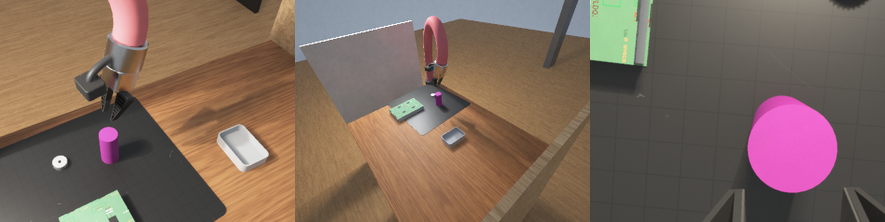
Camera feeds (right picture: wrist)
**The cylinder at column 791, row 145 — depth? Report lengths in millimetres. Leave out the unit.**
156

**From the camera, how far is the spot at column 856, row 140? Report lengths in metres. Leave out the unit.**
0.235

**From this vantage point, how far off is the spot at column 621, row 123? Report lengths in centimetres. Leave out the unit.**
24.6

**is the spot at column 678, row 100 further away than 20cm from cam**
yes

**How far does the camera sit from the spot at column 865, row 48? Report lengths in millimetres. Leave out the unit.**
229

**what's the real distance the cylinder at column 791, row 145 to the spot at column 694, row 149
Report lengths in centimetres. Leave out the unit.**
10.5

